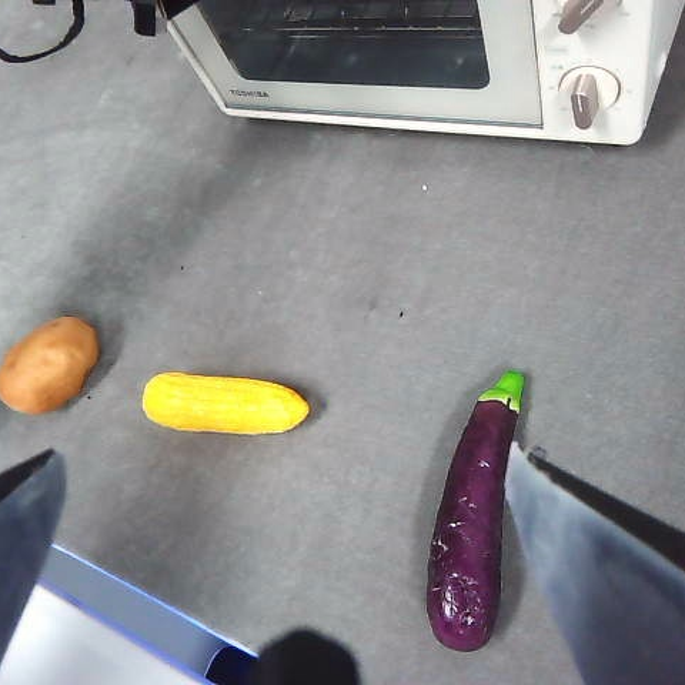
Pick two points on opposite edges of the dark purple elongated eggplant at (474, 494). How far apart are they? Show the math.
True size ≈ 15.0 cm
Edge pixels: (456, 649), (486, 391)
Apparent size = √((486 - 456)² + (649 - 391)²) = 260 px
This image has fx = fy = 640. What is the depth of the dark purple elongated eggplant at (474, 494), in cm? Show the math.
Distance from the camera = focal length × true size / apparent size = 640 × 15.0 / 260 = 36.9 cm
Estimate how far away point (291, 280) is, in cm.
53.1
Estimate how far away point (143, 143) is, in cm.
67.5
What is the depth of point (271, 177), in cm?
58.6
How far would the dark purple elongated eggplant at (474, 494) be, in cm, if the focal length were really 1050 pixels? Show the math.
Distance from the camera = focal length × true size / apparent size = 1050 × 15.0 / 260 = 60.6 cm
